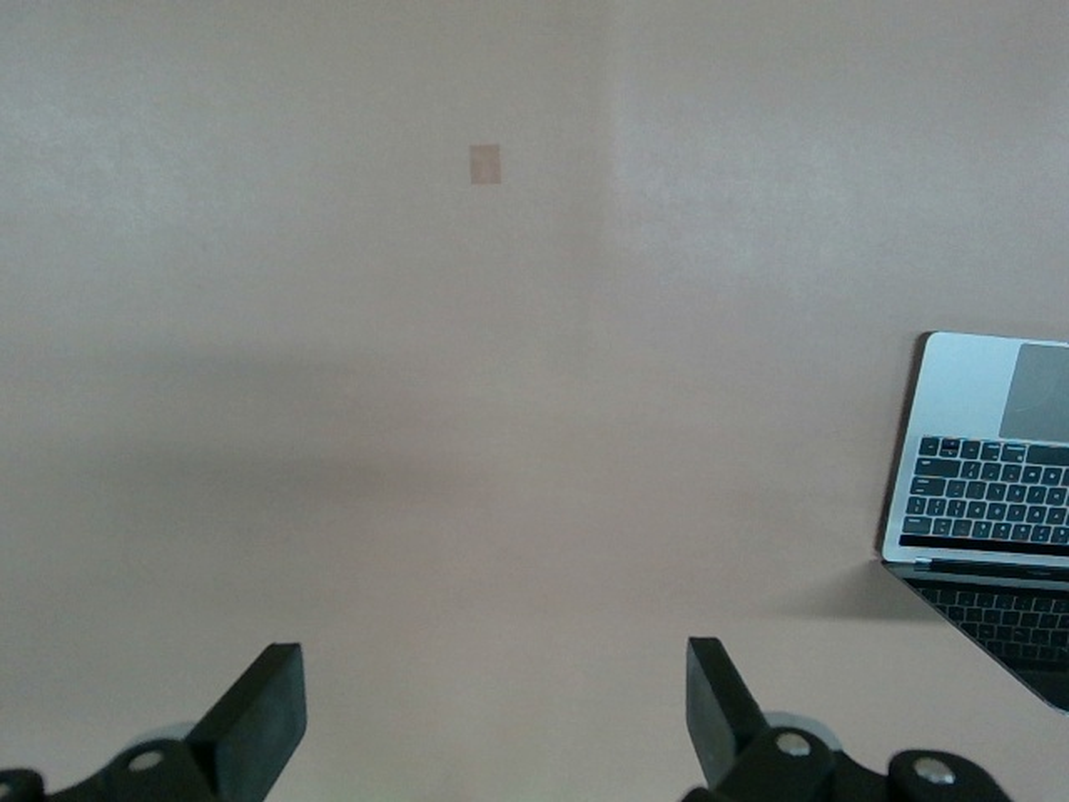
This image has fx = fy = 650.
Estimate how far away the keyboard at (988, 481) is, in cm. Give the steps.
Real size ≈ 9.4 cm
Opposite edges: (984, 541), (991, 441)
Apparent size = sqrt((991 - 984)^2 + (541 - 441)^2) = 100 px
Depth = focal length * real size / apparent size = 650 * 9.4 / 100 = 61.1 cm
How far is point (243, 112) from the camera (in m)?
0.497
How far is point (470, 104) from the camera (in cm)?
50.0
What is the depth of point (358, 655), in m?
0.596
